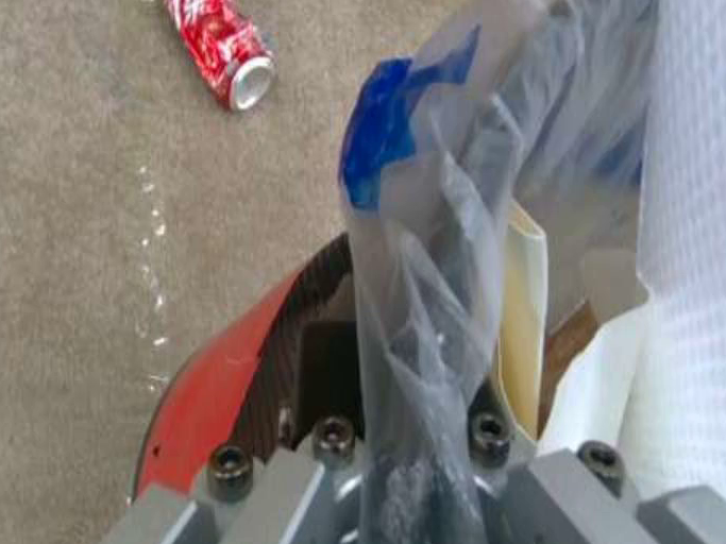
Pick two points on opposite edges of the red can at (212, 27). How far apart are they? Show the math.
Actual size ≈ 6.1 cm
Opposite edges: (184, 45), (238, 12)
Apparent size = √((238 − 184)² + (45 − 12)²) = 63 px
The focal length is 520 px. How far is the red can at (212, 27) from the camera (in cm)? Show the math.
Distance = focal length × actual size ÷ apparent size = 520 × 6.1 ÷ 63 = 50.3 cm
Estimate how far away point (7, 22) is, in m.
0.473
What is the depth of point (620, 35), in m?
0.129
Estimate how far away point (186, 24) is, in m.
0.524
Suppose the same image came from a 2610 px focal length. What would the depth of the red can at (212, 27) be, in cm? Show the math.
Distance = focal length × actual size ÷ apparent size = 2610 × 6.1 ÷ 63 = 252.7 cm
